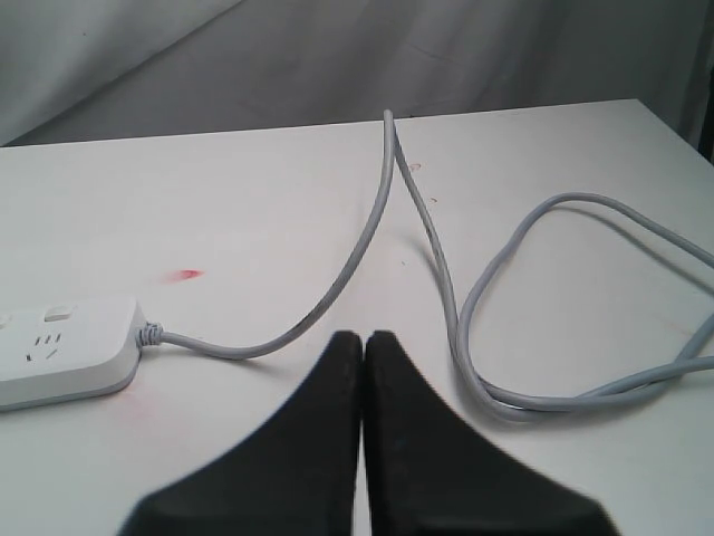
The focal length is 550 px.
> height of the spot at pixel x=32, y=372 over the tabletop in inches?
~1.3 inches
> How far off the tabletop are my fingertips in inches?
~6.7 inches
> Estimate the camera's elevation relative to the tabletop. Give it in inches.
~10.5 inches
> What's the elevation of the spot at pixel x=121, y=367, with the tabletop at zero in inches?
~0.8 inches
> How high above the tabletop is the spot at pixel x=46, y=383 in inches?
~1.0 inches
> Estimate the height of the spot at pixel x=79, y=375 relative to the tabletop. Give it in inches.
~1.0 inches
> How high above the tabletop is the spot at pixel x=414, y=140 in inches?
~0.0 inches
